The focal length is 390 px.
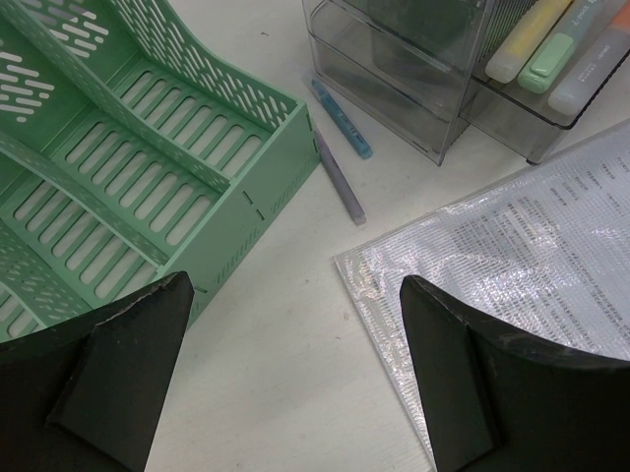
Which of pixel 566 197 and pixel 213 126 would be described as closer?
pixel 566 197

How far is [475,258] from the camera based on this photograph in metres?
0.32

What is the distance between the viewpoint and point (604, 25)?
29.6 cm

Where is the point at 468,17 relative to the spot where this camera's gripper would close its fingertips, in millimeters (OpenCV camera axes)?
(96, -143, 67)

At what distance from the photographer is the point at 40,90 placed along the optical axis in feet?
1.23

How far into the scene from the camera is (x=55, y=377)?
0.239 feet

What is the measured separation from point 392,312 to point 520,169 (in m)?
0.17

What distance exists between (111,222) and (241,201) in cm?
10.9

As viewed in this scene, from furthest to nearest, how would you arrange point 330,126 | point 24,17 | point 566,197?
point 330,126, point 566,197, point 24,17

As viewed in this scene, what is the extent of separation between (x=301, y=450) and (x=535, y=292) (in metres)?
0.22

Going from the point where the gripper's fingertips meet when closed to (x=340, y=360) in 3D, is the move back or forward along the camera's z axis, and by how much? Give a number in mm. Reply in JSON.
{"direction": "forward", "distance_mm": 163}

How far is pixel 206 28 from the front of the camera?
45.2 cm

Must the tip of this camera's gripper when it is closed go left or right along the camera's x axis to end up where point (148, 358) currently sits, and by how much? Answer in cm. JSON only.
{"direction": "left", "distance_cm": 4.2}

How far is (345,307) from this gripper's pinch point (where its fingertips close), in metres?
0.18

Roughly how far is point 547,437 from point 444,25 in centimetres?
24.0

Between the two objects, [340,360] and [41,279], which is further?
[41,279]

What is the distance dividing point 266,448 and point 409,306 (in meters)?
0.23

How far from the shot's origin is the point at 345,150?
373mm

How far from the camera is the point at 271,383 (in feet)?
1.03

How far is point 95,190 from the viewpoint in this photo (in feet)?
1.30

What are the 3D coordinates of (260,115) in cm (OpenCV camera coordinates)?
(-4.4, -11.6, 36.1)

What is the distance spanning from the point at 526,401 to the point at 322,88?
37.7 cm

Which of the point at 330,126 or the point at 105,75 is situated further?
the point at 105,75

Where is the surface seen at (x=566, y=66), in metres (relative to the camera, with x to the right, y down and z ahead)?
(0.197, -0.132, 0.291)

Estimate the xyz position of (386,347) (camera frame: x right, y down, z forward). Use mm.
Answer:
(63, 86, 308)

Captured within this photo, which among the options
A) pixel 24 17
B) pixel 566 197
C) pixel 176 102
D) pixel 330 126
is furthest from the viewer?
pixel 176 102

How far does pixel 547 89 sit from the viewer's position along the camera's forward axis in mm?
293
